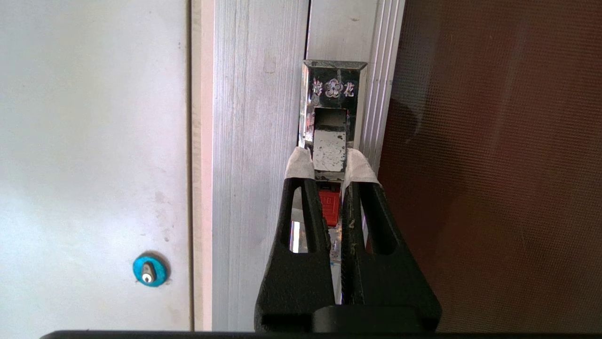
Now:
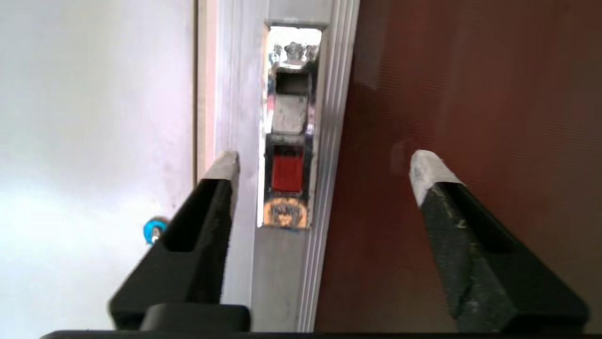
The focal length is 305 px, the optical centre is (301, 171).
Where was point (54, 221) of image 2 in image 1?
[32, 255]
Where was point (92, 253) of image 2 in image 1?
[75, 290]
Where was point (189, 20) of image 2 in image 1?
[182, 34]
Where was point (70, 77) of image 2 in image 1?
[48, 98]
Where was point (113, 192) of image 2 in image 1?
[98, 223]
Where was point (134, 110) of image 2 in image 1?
[121, 133]
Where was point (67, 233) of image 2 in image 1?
[46, 268]
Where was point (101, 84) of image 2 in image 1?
[84, 105]
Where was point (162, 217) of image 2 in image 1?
[154, 252]
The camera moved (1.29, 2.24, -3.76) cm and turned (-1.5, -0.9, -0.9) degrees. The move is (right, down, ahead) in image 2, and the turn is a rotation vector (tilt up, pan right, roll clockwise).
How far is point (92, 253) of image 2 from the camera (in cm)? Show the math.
In image 1: (75, 290)
Lens distortion: small
Without the rotation = (75, 290) rotated by (1.5, 0.9, 0.9) degrees = (83, 276)
Shift in y = 276 − 253 = 23 px
Pixels from centre = 276 − 171 = 105 px
Depth = (focal length × move down − pixels from centre × move ahead) ÷ shift = (305 × 2.24 − 105 × (-3.76)) ÷ 23 = (683.2 − (-394.8)) ÷ 23 = 1078 ÷ 23 = 46.9 cm
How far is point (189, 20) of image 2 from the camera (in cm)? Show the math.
In image 1: (182, 34)
Lens distortion: small
Without the rotation = (182, 34) rotated by (1.5, 0.9, 0.9) degrees = (188, 23)
Shift in y = 23 − 20 = 3 px, too small to triangulate
Estimated depth ≈ 35.5 cm
